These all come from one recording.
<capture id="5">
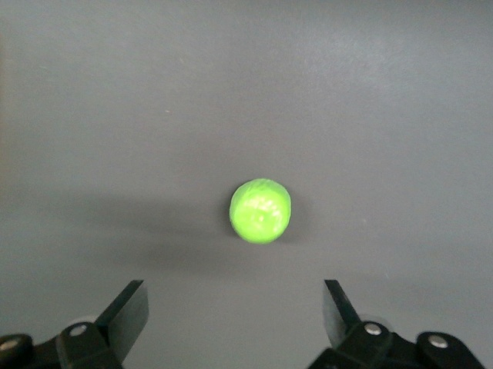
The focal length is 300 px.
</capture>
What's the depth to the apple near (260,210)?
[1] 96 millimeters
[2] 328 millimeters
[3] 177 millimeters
2
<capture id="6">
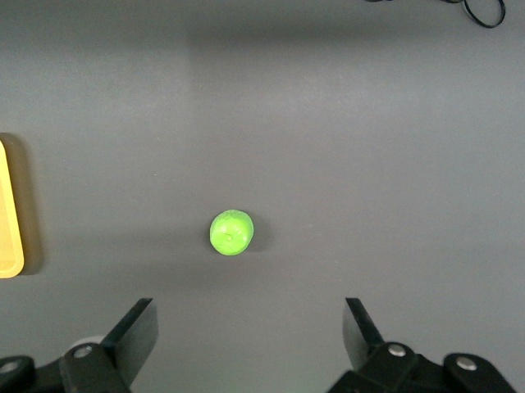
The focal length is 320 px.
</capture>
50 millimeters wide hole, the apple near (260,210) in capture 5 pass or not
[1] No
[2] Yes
1
